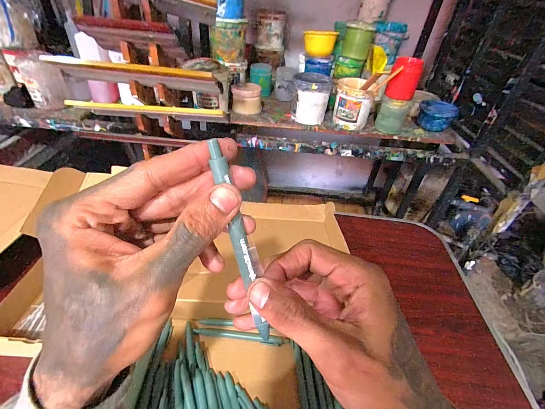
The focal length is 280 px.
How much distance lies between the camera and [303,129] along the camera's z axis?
0.842m

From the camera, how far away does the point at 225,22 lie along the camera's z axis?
79.2 cm

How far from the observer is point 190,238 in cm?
14.0

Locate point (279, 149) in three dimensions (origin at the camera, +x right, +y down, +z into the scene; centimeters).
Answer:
(1.9, -16.1, 80.1)

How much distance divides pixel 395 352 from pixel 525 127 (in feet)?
2.455

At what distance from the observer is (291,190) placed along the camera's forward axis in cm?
165.7

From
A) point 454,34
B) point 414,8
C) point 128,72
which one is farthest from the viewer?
point 414,8

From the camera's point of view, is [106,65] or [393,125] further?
[393,125]

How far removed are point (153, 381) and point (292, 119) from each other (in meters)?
0.744

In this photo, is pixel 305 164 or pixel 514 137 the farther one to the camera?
pixel 305 164

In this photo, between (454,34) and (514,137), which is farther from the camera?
(454,34)

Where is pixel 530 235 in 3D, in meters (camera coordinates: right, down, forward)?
(1.071, 0.129, 1.144)

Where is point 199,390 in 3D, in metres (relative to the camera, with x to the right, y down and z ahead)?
(-0.093, 0.237, 0.352)

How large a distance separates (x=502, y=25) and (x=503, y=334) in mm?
1025

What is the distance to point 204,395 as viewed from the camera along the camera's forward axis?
34.8 cm

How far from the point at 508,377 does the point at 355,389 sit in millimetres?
442

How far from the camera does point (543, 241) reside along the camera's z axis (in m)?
1.114

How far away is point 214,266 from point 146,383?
0.294m

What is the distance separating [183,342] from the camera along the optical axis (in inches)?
15.95

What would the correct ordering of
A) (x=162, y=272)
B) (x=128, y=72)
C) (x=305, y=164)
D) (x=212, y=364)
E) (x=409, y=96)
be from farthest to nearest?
(x=305, y=164), (x=409, y=96), (x=128, y=72), (x=212, y=364), (x=162, y=272)

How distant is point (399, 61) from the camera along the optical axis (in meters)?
0.777

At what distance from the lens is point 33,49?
73.4 centimetres

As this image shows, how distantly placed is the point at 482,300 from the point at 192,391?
4.002 feet
